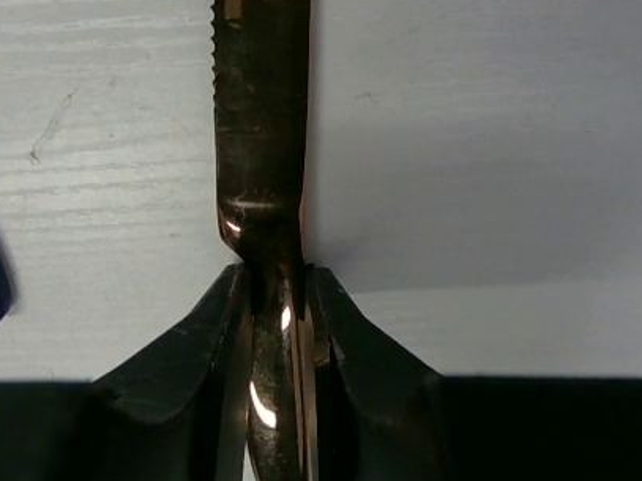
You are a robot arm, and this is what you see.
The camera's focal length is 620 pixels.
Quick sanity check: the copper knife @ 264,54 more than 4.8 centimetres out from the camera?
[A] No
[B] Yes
B

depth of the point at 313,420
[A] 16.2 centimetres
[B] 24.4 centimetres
A

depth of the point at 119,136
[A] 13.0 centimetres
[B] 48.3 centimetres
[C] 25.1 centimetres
A

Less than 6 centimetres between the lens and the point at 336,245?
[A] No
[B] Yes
A

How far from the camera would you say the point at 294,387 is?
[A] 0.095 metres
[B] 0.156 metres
B

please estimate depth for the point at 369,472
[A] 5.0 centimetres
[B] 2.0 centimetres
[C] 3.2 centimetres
A

